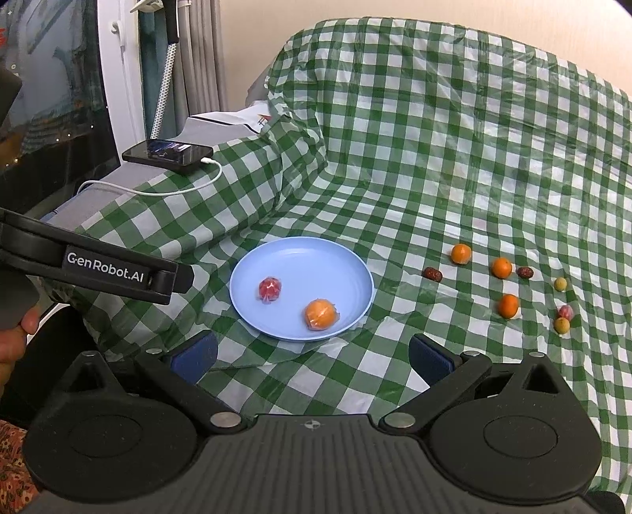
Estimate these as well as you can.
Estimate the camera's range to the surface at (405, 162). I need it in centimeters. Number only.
61.9
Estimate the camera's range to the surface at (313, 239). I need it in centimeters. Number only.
47.6
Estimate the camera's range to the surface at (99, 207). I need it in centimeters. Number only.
30.1
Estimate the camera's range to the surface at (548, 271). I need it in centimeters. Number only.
44.4
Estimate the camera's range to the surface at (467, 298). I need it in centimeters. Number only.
41.2
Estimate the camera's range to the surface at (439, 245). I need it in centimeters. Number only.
51.1
